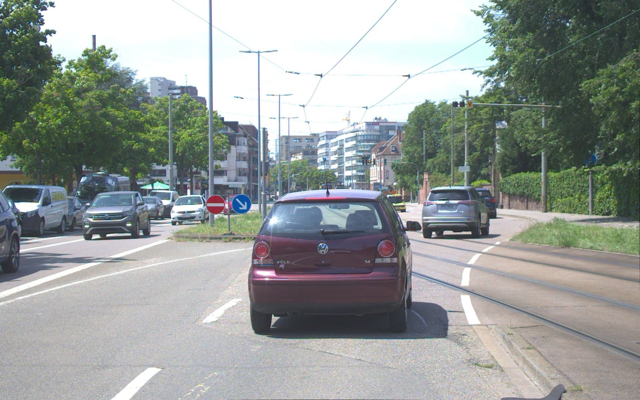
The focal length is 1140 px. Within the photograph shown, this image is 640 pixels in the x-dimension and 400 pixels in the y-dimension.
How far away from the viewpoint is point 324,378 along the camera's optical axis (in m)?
9.19

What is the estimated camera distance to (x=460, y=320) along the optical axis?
12.7 meters

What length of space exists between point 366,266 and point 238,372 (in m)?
1.95

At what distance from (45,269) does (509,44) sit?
32982mm

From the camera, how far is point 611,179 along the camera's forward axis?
183 ft

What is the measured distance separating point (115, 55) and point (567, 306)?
5070cm

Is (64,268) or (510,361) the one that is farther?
(64,268)

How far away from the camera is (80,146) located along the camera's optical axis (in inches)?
2547

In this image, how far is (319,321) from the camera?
10851 mm

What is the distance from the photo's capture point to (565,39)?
48.4m

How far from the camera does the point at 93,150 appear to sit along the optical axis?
63.4 metres

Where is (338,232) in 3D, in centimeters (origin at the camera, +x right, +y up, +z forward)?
(21, -36, 1124)

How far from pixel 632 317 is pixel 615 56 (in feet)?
116

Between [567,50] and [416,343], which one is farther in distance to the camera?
[567,50]

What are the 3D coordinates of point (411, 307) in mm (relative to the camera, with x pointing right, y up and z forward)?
(1113, -1316, 13511)

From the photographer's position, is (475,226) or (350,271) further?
(475,226)

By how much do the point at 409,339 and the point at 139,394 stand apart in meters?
3.46

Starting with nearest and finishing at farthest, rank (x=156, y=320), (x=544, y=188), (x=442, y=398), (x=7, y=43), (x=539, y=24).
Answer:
(x=442, y=398), (x=156, y=320), (x=7, y=43), (x=539, y=24), (x=544, y=188)

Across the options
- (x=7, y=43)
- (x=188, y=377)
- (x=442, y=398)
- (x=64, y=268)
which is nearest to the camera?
(x=442, y=398)

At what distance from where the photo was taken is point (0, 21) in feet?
148

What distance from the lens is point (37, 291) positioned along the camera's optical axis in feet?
54.9

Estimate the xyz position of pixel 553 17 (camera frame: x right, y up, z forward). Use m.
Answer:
(9.81, 7.40, 47.54)

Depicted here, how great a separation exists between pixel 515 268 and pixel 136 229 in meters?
18.7
